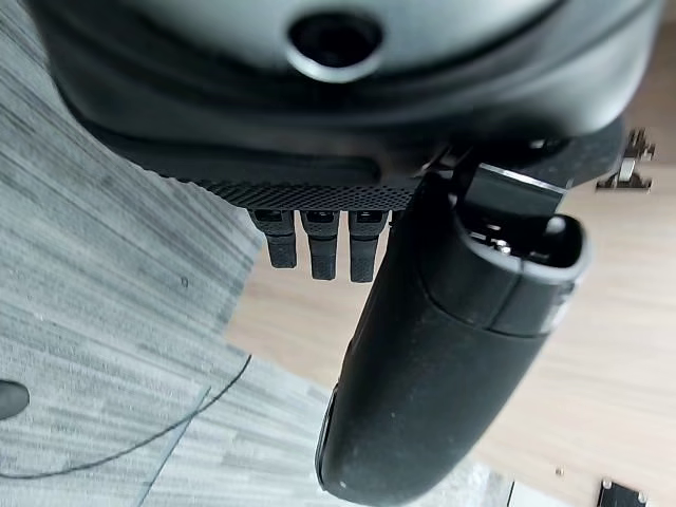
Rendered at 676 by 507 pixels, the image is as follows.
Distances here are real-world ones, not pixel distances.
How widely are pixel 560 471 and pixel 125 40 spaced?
450 mm

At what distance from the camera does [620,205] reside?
0.380 meters

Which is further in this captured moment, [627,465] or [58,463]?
[58,463]

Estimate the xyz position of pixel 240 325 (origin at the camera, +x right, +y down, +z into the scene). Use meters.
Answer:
(-0.229, 0.120, 0.648)

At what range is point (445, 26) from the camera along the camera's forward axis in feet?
0.131

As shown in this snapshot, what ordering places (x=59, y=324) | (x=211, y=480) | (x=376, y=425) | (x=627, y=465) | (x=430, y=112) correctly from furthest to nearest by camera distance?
(x=211, y=480) > (x=59, y=324) > (x=627, y=465) > (x=376, y=425) > (x=430, y=112)

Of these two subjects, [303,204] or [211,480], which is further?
[211,480]

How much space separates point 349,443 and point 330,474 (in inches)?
0.64

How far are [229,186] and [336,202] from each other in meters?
0.031

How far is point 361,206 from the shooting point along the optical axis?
10.2 centimetres

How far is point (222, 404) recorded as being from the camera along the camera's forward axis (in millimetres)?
799

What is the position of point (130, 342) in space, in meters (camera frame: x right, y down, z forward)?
(-0.432, 0.148, 0.623)

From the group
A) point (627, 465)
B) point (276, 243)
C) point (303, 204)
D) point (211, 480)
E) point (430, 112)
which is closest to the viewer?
point (430, 112)

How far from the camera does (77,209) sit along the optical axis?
0.526m

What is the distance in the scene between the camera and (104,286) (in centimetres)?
57.4

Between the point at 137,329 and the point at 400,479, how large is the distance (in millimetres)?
707

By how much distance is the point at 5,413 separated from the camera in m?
0.494

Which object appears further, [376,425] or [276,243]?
[276,243]

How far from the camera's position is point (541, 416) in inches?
13.91

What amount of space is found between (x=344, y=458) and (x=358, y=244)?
0.111m

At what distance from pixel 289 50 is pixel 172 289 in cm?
72.8

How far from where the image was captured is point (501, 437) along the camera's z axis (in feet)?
1.199

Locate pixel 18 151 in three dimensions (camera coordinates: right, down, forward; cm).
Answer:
(-48.8, -16.8, 46.0)
